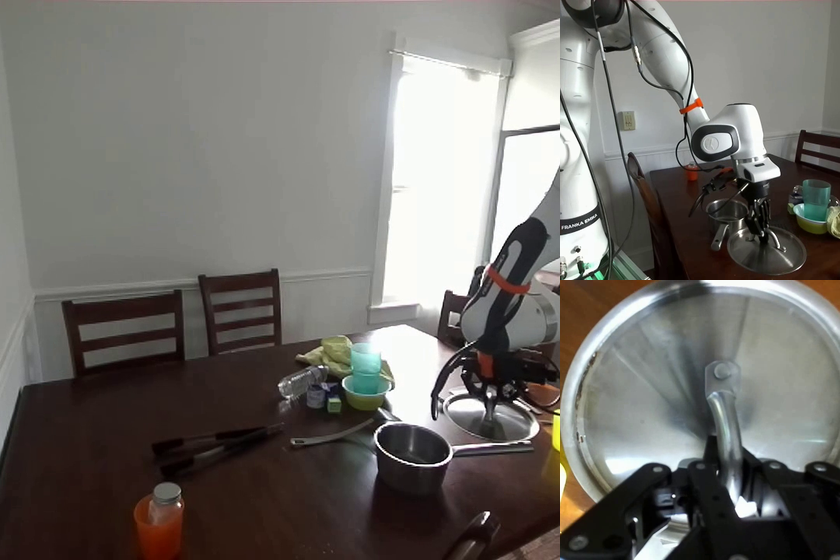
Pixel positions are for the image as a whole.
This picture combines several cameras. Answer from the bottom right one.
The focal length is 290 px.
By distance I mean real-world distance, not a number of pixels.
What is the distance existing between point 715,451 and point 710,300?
79mm

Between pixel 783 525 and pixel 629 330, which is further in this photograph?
pixel 629 330

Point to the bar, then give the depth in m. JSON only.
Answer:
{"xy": [726, 416], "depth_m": 0.153}

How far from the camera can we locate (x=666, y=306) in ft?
0.489

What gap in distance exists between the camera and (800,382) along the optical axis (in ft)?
0.569

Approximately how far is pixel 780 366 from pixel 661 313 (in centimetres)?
7.3

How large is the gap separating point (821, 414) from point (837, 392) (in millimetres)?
16

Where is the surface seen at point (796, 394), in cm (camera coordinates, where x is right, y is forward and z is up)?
(5.6, 17.6, 1.5)

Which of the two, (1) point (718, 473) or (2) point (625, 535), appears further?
(1) point (718, 473)

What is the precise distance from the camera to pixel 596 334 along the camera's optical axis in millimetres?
151

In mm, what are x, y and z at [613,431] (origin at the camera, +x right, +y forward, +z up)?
(-55, 175, -7)

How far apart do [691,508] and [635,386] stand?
84 mm

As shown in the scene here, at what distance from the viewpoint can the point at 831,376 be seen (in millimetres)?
174

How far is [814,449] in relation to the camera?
0.623 feet

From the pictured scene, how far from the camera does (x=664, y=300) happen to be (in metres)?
0.147

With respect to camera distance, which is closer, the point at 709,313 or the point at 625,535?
the point at 625,535

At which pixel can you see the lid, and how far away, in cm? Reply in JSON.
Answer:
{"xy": [651, 396], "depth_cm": 16.8}

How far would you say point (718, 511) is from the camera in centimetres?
9.1

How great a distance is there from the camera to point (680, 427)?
0.576 ft
